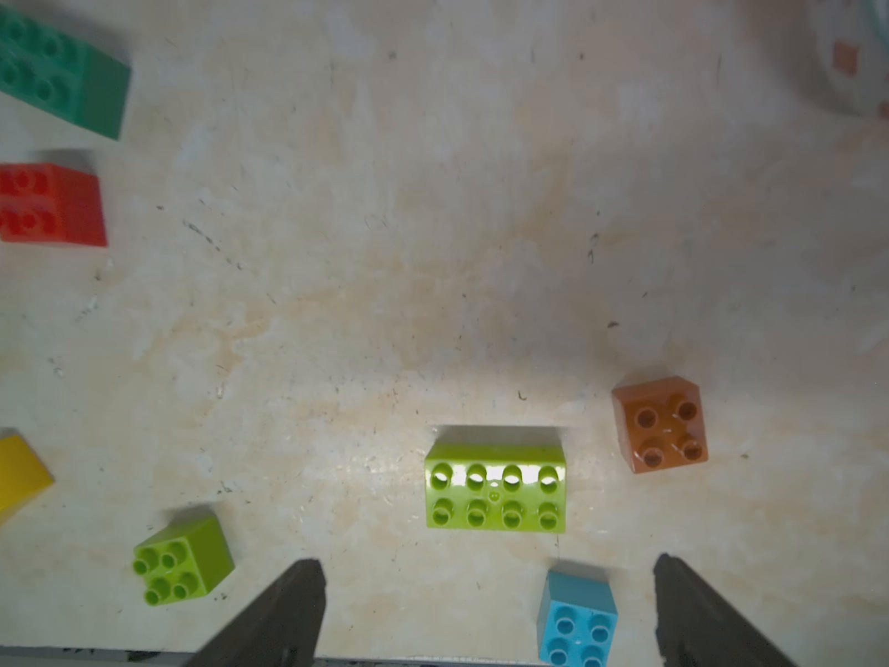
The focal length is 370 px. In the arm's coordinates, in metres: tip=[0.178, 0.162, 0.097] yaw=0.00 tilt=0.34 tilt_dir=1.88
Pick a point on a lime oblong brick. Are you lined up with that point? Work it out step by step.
Lime oblong brick: pixel (495, 487)
Going straight down, the gripper lands at: (510, 445)
Offset right in the image ≈ -0.006 m
Offset up in the image ≈ -0.016 m
Image right, in the arm's axes = (cos(yaw), sin(yaw)) = (cos(0.00), sin(0.00)) = (1.000, 0.000)
Image up, in the arm's axes = (-sin(yaw), cos(yaw)) = (0.000, 1.000)
Move = offset right × image right + offset up × image up = -0.006 × (1.000, 0.000) + (-0.016) × (0.000, 1.000) = (-0.006, -0.016) m
Target = tip + move = (0.178, 0.162) + (-0.006, -0.016) = (0.172, 0.146) m
Distance to move = √((-0.006)² + (-0.016)²) = 0.017 m
Lined up (within 0.02 m)? 0.017 < 0.02, so yes
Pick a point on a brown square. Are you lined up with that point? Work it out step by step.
Brown square: pixel (658, 408)
Going straight down, the gripper lands at: (510, 445)
Offset right in the image ≈ 0.062 m
Offset up in the image ≈ 0.021 m
Image right, in the arm's axes = (cos(yaw), sin(yaw)) = (cos(0.00), sin(0.00)) = (1.000, 0.000)
Image up, in the arm's axes = (-sin(yaw), cos(yaw)) = (0.000, 1.000)
Move = offset right × image right + offset up × image up = 0.062 × (1.000, 0.000) + 0.021 × (0.000, 1.000) = (0.062, 0.021) m
Target = tip + move = (0.178, 0.162) + (0.062, 0.021) = (0.240, 0.183) m
Distance to move = √(0.062² + 0.021²) = 0.065 m
Lined up (within 0.02 m)? 0.065 ≥ 0.02, so no
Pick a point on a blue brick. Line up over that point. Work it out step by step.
Blue brick: pixel (577, 615)
Going straight down, the gripper lands at: (510, 445)
Offset right in the image ≈ 0.032 m
Offset up in the image ≈ -0.072 m
Image right, in the arm's axes = (cos(yaw), sin(yaw)) = (cos(0.00), sin(0.00)) = (1.000, 0.000)
Image up, in the arm's axes = (-sin(yaw), cos(yaw)) = (0.000, 1.000)
Move = offset right × image right + offset up × image up = 0.032 × (1.000, 0.000) + (-0.072) × (0.000, 1.000) = (0.032, -0.072) m
Target = tip + move = (0.178, 0.162) + (0.032, -0.072) = (0.210, 0.090) m
Distance to move = √(0.032² + (-0.072)²) = 0.079 m
Lined up before the move (within 0.02 m)? 0.079 ≥ 0.02, so no
